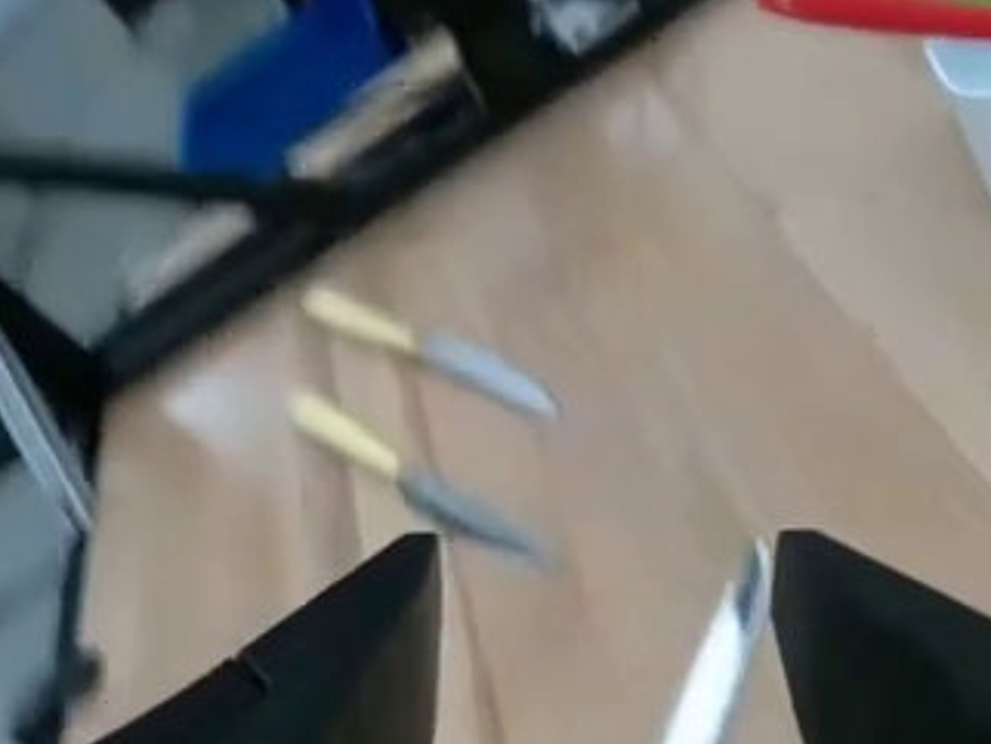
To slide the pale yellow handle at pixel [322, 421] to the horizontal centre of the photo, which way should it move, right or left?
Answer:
right
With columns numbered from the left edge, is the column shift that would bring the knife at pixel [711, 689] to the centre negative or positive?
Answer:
negative
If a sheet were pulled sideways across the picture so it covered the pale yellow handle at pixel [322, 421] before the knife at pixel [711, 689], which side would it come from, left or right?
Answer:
left
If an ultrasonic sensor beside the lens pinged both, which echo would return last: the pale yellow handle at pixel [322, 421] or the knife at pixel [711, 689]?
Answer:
the pale yellow handle
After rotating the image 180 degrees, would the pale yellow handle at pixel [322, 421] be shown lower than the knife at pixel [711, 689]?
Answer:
yes
